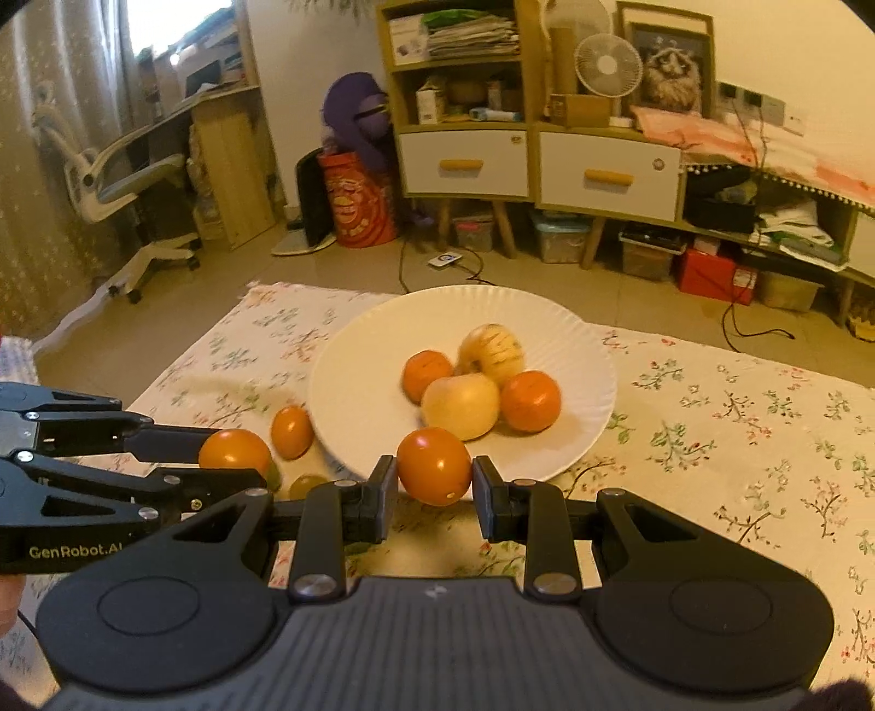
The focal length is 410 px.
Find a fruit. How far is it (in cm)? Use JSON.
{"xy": [432, 458], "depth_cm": 14.5}
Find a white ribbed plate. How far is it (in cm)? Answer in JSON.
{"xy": [360, 408], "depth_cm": 27.7}
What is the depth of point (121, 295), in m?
1.49
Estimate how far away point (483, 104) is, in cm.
97.2
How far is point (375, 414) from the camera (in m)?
0.28
